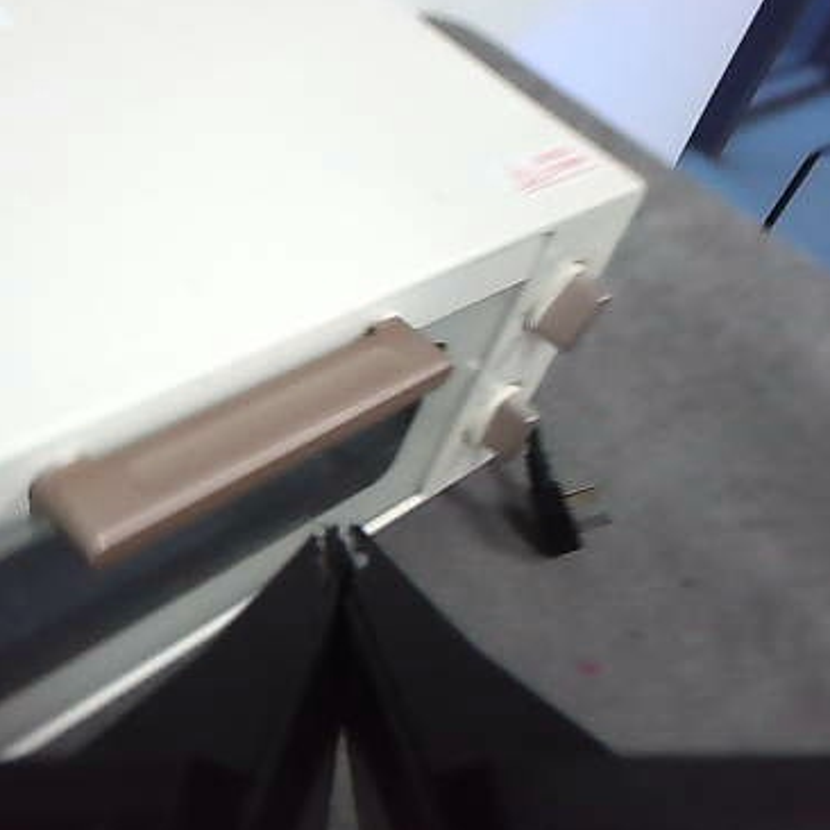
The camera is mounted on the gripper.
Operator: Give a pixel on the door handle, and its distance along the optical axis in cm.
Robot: 246,441, 29.5 centimeters
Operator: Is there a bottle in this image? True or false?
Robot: false
